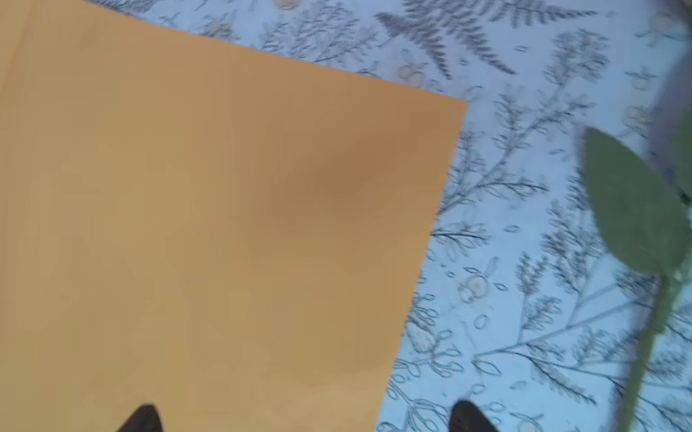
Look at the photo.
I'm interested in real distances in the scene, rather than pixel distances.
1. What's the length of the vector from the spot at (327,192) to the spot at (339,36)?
roughly 0.077m
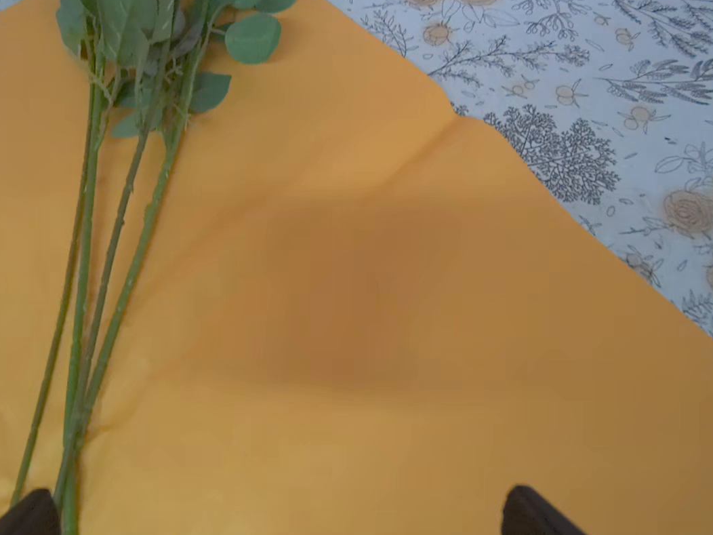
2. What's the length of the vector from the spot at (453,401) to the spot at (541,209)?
roughly 0.121m
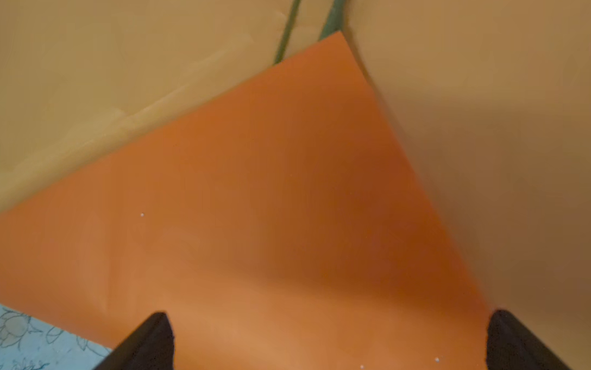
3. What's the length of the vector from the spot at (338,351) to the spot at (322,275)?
roughly 0.034m
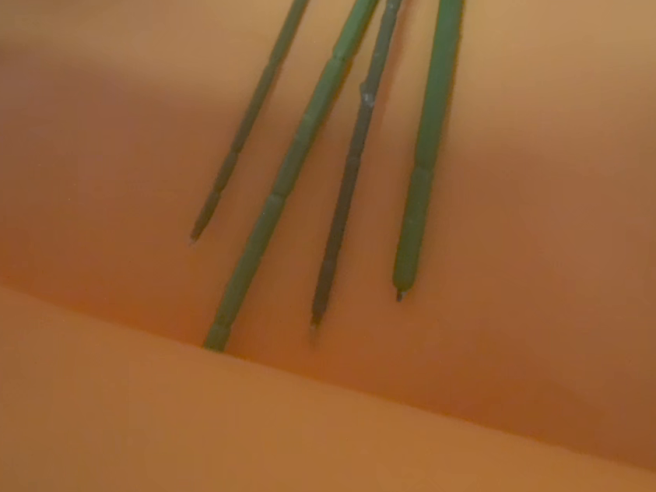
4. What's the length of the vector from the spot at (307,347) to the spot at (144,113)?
roughly 0.081m
